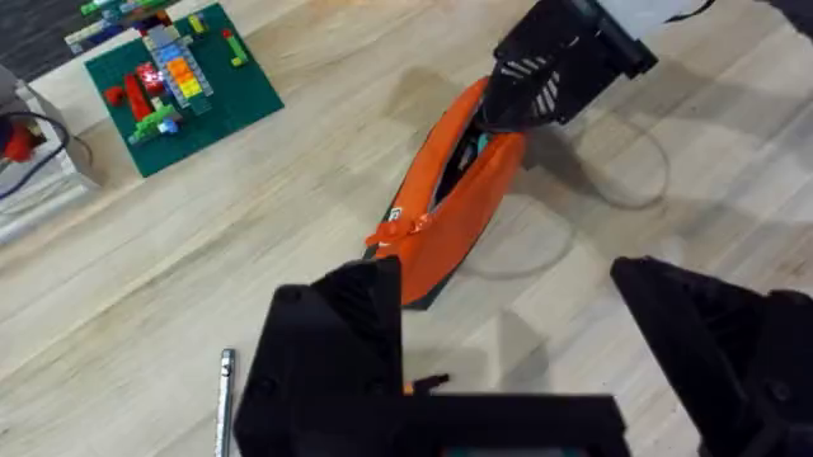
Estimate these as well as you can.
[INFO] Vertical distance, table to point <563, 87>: 0.13 meters
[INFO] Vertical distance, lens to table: 0.44 meters
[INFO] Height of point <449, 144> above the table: 0.09 meters
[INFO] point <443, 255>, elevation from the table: 0.06 meters
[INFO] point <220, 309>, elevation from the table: 0.00 meters
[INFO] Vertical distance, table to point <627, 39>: 0.17 meters
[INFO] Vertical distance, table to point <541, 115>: 0.10 meters
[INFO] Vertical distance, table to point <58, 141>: 0.04 meters
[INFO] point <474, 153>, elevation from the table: 0.07 meters
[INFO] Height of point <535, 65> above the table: 0.13 meters
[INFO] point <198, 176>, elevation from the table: 0.00 meters
